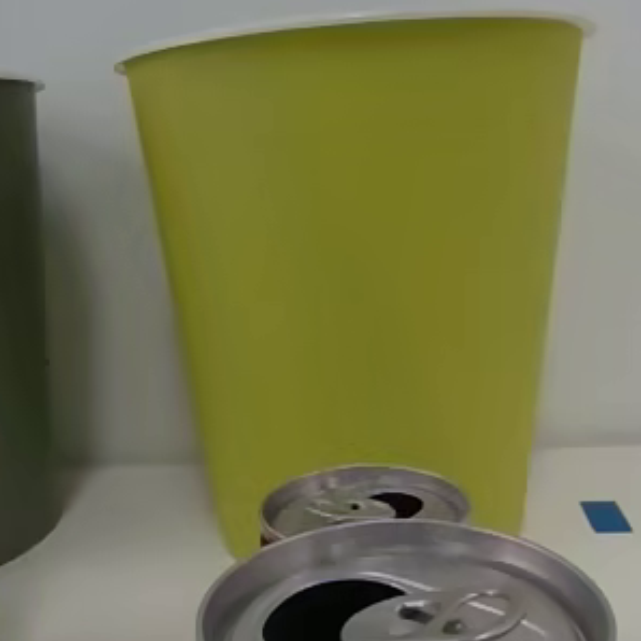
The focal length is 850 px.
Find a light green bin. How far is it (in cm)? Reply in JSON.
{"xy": [334, 241], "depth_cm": 31.6}
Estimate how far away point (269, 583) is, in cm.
12.0
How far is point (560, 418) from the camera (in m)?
0.524
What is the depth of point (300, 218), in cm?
31.3
